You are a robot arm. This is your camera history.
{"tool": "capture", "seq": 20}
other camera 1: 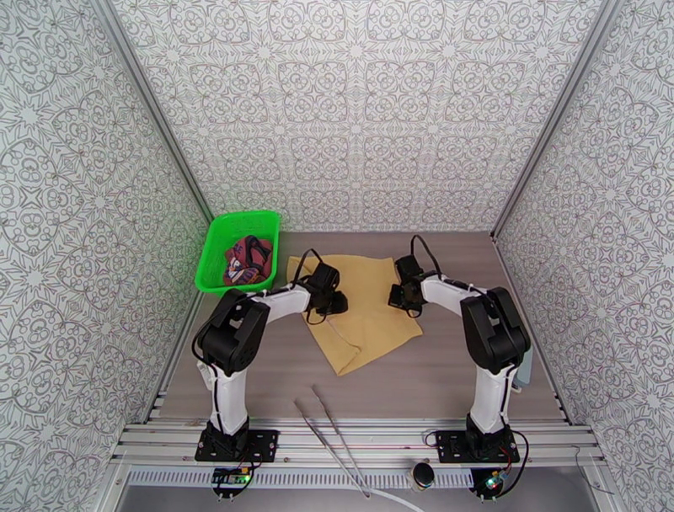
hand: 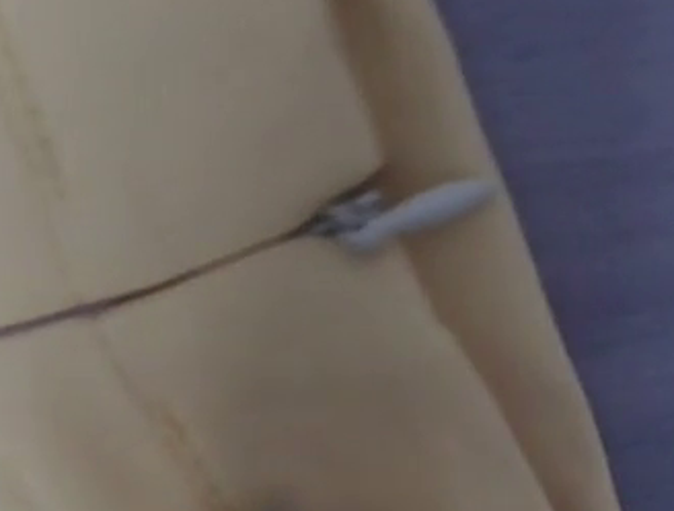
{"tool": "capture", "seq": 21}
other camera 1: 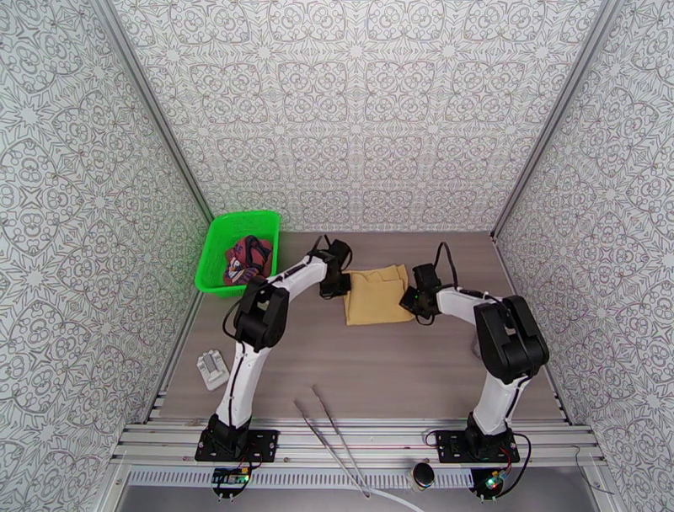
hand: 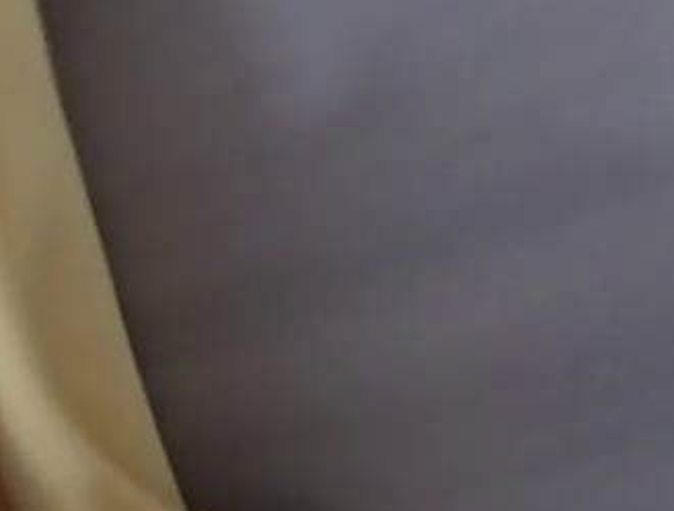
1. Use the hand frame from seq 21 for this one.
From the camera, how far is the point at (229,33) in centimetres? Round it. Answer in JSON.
{"value_cm": 9}
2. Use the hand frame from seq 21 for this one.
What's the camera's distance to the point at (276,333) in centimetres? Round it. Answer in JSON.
{"value_cm": 9}
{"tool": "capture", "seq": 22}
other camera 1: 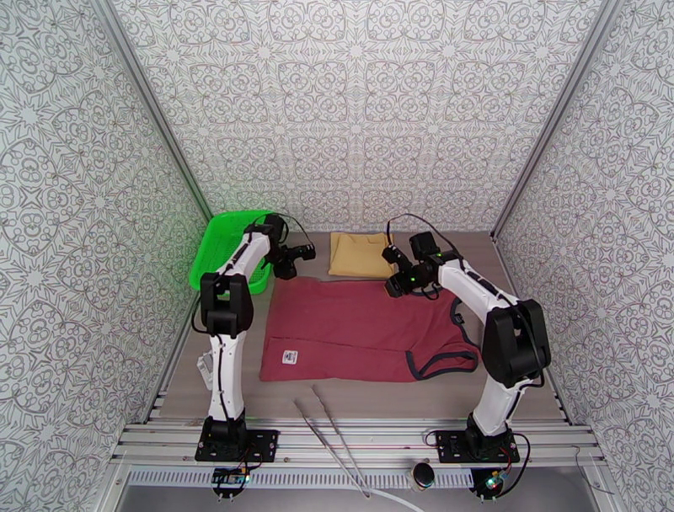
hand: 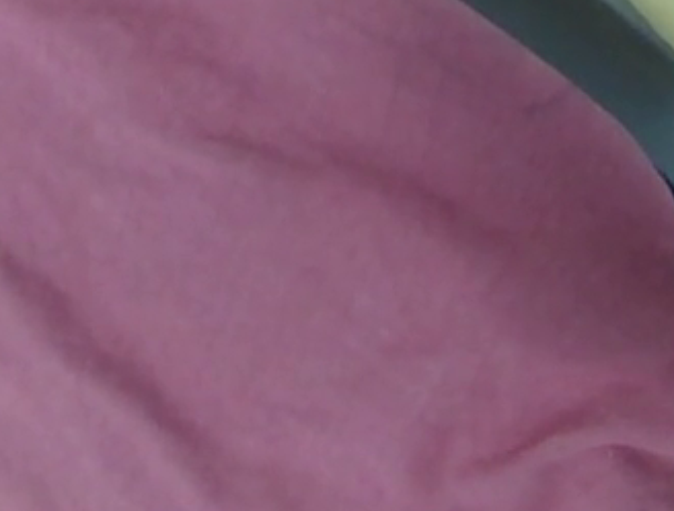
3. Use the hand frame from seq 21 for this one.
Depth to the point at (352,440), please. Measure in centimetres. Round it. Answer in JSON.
{"value_cm": 9}
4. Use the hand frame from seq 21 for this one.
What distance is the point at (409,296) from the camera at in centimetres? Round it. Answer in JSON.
{"value_cm": 9}
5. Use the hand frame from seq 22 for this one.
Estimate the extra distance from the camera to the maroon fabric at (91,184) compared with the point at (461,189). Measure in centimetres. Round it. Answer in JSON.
{"value_cm": 3}
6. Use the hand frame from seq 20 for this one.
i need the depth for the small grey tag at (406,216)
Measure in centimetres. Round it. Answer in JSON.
{"value_cm": 9}
